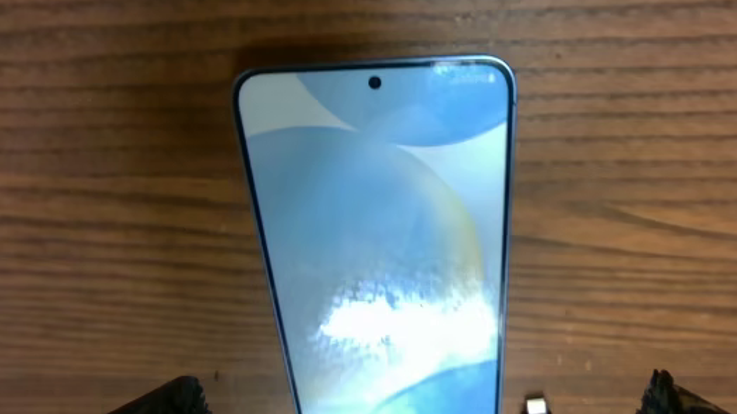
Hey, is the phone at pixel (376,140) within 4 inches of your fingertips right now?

Yes

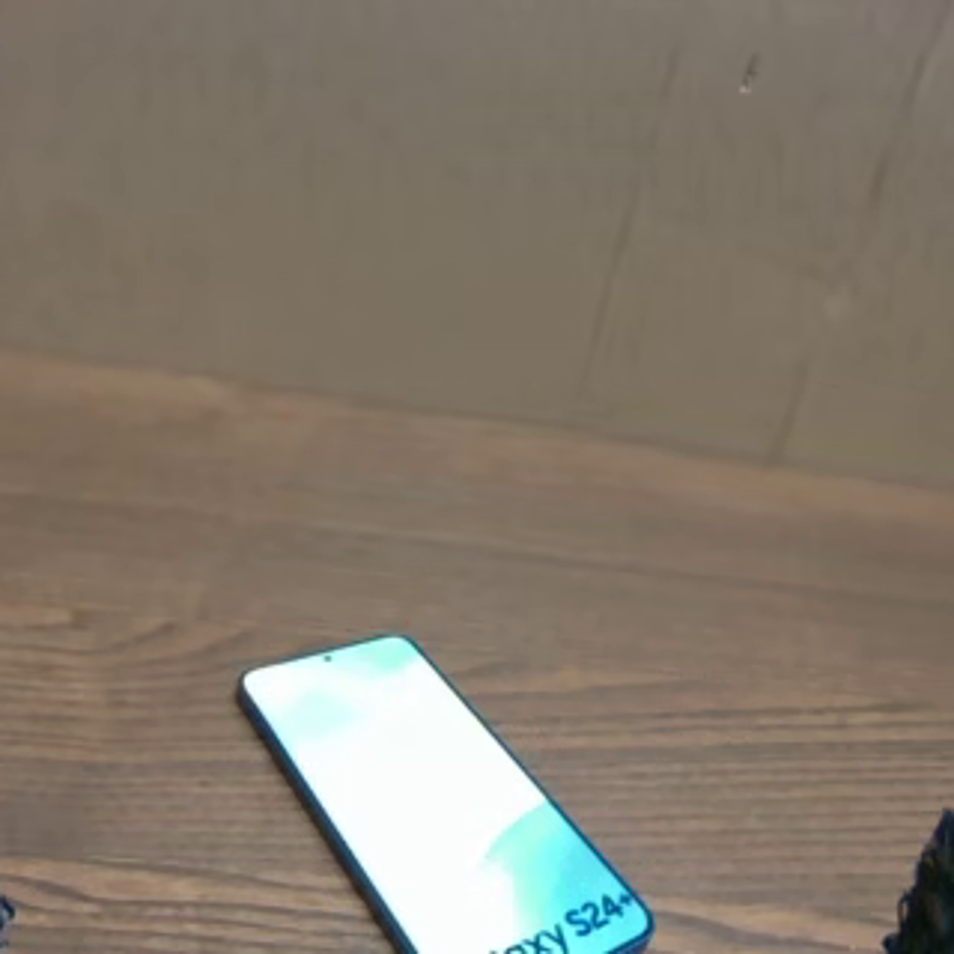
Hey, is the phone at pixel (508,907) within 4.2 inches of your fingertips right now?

No

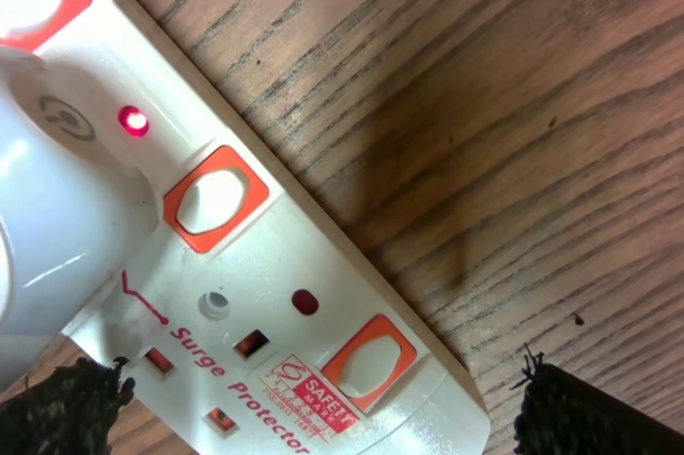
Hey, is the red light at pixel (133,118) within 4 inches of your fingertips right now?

Yes

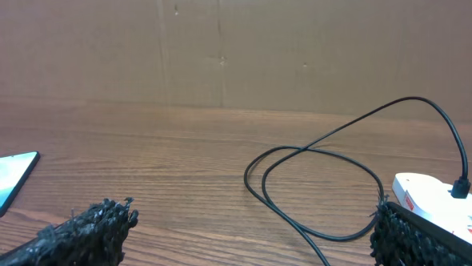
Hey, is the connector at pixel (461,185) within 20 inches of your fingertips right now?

Yes

